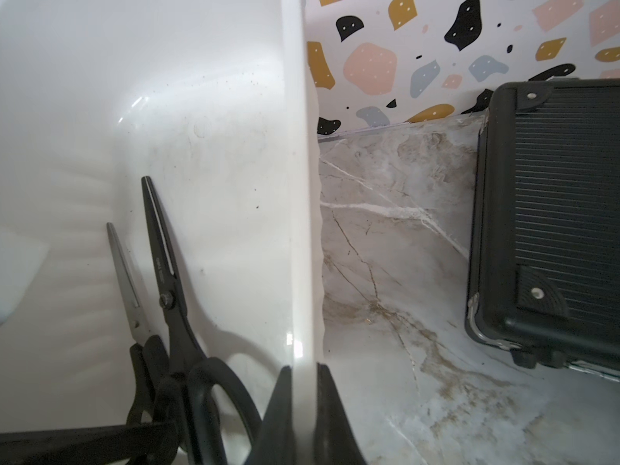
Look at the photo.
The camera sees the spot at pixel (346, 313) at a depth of 24.2 cm.
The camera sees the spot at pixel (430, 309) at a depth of 22.6 cm.
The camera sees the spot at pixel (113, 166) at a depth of 14.8 cm.
